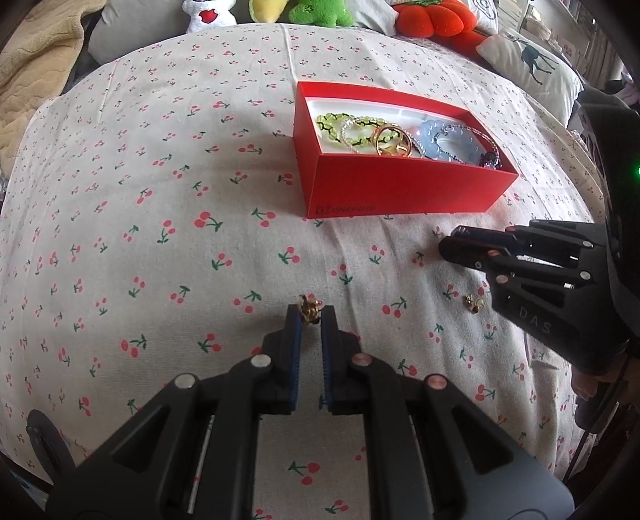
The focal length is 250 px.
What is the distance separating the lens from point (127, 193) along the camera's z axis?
15.4 cm

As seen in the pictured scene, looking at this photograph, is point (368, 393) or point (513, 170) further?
point (513, 170)

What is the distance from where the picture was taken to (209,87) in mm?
236

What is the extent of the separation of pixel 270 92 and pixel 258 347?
25.1cm

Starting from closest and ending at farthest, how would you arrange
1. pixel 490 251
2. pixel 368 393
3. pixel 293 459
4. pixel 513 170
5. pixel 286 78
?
pixel 368 393 < pixel 293 459 < pixel 490 251 < pixel 513 170 < pixel 286 78

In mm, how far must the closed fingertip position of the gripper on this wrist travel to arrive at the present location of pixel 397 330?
53

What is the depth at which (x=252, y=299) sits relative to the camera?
130 millimetres

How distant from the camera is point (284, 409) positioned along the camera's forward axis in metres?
0.061

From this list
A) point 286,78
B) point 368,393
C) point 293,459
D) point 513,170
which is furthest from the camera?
point 286,78

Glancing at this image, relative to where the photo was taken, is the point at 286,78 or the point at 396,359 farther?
the point at 286,78

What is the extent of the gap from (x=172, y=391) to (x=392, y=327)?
118 millimetres

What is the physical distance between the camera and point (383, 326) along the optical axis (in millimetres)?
133

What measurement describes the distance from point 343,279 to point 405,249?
0.175 ft

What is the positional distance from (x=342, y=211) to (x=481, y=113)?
385mm

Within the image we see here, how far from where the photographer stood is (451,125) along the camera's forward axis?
0.175 metres

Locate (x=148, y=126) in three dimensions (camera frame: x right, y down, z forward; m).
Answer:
(-0.171, -0.133, 0.195)

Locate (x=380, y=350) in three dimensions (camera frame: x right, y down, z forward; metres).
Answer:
(0.040, 0.054, 0.125)

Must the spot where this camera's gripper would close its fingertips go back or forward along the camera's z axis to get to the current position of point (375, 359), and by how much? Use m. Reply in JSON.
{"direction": "back", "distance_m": 0.057}

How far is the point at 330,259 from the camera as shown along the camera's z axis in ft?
0.487

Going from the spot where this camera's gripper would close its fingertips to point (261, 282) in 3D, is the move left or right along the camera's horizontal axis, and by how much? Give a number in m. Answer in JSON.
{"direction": "left", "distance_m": 0.027}

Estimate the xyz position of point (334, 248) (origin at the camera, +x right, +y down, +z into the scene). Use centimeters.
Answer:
(1.5, -0.2, 15.3)

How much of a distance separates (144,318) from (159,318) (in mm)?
11

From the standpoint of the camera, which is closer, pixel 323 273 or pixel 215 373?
pixel 215 373

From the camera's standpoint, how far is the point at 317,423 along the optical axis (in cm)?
10.3

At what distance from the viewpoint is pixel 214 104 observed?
0.211 metres

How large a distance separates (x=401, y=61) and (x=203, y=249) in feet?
1.387

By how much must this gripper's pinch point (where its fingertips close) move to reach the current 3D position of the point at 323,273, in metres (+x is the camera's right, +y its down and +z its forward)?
(0.008, -0.023, 0.013)
